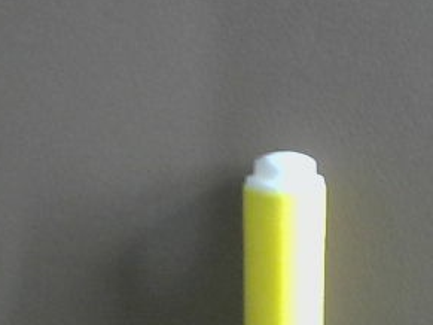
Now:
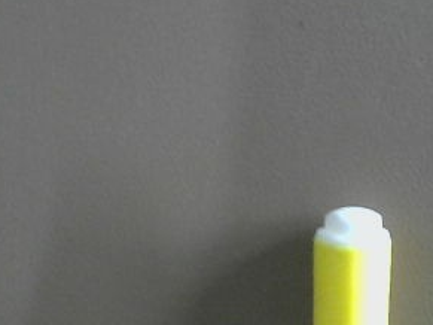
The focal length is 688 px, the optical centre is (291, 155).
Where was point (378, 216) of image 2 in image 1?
[313, 162]
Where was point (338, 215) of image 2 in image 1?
[268, 160]
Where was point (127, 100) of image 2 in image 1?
[39, 39]
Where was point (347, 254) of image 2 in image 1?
[276, 200]
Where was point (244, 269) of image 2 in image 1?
[171, 221]
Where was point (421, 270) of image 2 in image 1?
[361, 220]
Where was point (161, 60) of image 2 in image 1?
out of view
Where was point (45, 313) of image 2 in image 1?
out of view
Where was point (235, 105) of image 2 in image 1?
[158, 43]
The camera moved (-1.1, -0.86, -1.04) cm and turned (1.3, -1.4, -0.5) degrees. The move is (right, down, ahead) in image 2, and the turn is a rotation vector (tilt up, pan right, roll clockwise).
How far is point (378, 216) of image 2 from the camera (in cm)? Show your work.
Same point in image 1: (313, 162)
Lens distortion: small
Without the rotation = (313, 162) rotated by (-1.3, 1.4, 0.5) degrees = (330, 178)
Shift in x = 330 - 378 = -48 px
Pixels from centre = 330 - 291 = 39 px
Depth = (focal length · move right - pixels from centre · move ahead) / shift = (688 · (-1.1) - 39 · (-1.04)) / (-48) = (-756.8 - (-40.56)) / (-48) = -716.24 / (-48) = 14.9 cm
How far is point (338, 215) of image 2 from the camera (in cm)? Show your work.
Same point in image 1: (268, 160)
Lens distortion: small
Without the rotation = (268, 160) rotated by (-1.3, 1.4, 0.5) degrees = (285, 175)
Shift in x = 285 - 338 = -53 px
Pixels from centre = 285 - 291 = -6 px
Depth = (focal length · move right - pixels from centre · move ahead) / shift = (688 · (-1.1) - (-6) · (-1.04)) / (-53) = (-756.8 - 6.24) / (-53) = -763.04 / (-53) = 14.4 cm
